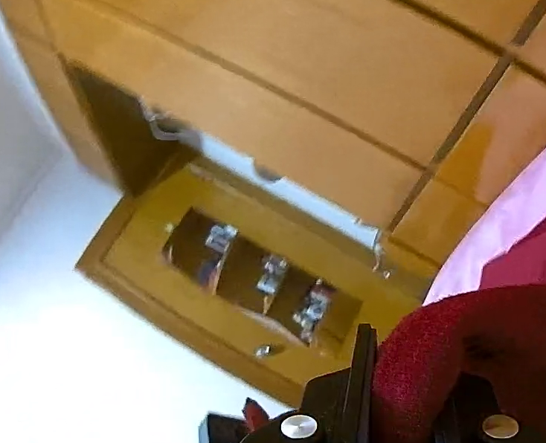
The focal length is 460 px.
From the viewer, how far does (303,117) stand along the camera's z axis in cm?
103.6

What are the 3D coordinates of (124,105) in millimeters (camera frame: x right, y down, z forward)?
(-747, -544, 2115)

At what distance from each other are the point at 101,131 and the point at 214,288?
1.04m

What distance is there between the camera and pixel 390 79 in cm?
79.0

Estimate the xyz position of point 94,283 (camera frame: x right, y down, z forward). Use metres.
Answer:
(-1.048, 0.344, 2.502)

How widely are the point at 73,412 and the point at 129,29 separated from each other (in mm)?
2039

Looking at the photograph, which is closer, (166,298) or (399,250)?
(399,250)

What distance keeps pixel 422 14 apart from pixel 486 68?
0.444ft

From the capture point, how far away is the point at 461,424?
7.7 centimetres

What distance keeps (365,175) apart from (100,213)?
2058mm

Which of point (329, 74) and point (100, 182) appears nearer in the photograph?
point (329, 74)

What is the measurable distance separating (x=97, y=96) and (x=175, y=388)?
1494 mm

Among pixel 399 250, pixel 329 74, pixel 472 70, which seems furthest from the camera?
pixel 399 250

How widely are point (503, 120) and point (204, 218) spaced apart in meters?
2.13

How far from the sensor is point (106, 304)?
2.49m

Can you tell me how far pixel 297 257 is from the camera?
8.542ft

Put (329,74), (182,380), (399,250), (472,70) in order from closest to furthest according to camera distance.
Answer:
(472,70), (329,74), (399,250), (182,380)

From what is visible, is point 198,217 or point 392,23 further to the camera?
point 198,217

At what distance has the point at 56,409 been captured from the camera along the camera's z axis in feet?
7.36

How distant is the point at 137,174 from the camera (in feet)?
8.40

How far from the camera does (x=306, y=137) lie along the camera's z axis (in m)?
1.10

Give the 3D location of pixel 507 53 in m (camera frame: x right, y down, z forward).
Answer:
(0.343, -0.262, 0.596)

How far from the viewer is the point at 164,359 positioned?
2.39 meters
